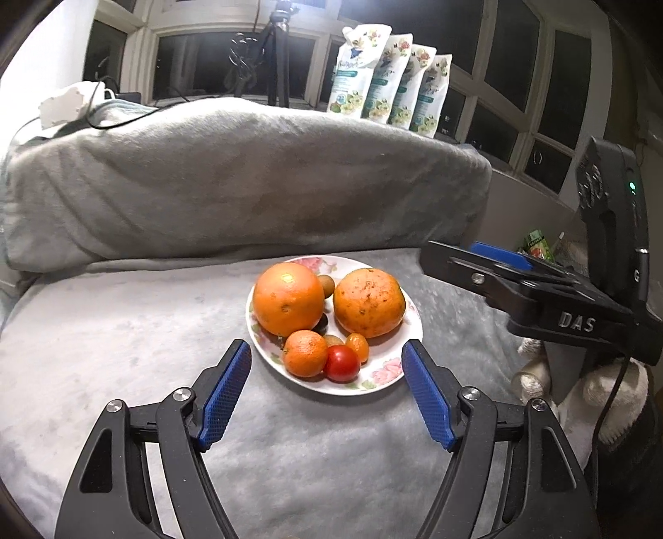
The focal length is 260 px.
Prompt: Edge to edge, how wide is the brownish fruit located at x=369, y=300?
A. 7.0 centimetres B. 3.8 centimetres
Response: A.

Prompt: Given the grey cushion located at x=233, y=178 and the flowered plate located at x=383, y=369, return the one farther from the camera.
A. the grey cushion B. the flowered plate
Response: A.

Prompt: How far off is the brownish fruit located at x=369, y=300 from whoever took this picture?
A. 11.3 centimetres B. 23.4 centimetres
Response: B.

